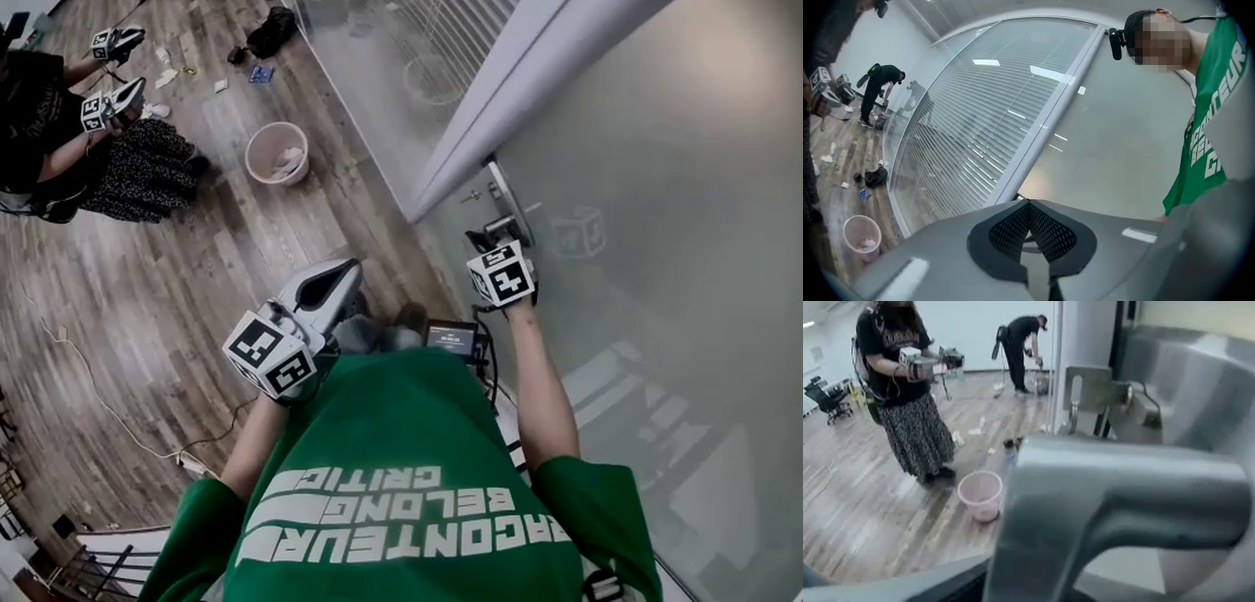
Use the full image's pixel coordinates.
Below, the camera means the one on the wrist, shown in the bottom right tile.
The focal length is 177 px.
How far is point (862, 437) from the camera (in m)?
2.324
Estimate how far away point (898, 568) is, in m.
0.962
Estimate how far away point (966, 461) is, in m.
1.702
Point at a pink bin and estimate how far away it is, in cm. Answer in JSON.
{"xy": [980, 494], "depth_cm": 130.7}
